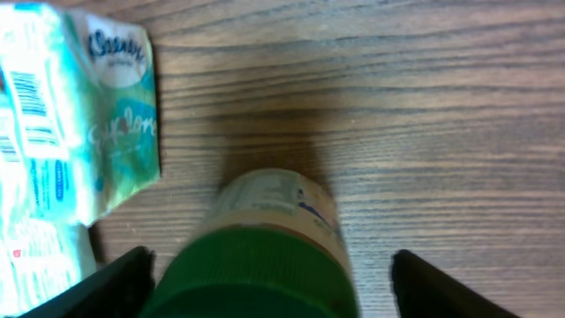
The spot at pixel <434, 87> has a depth from the camera of 129 mm.
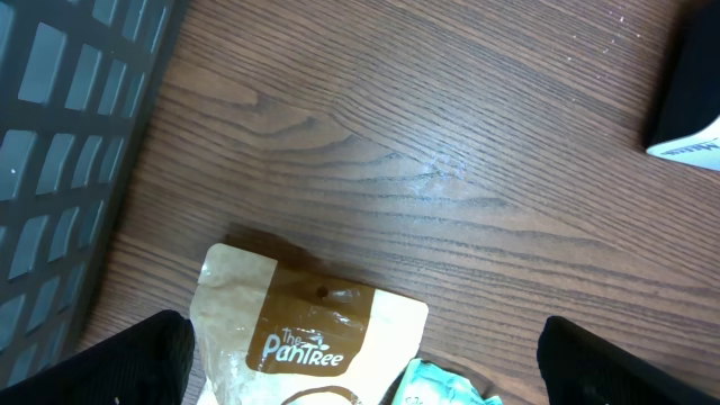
The spot at pixel <106, 159> has a depth from the camera of 185 mm.
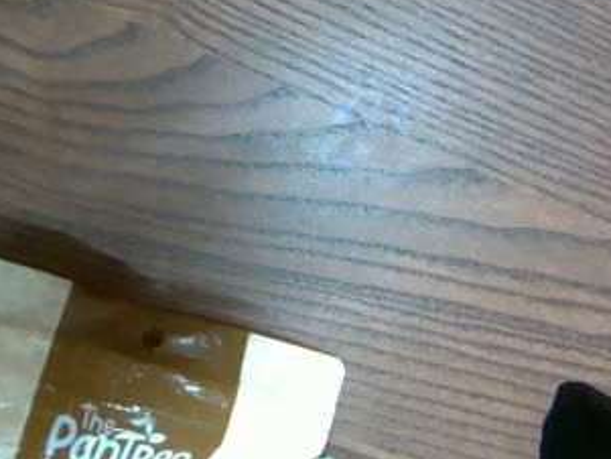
The spot at pixel <486, 244> has a depth from the camera of 276 mm.
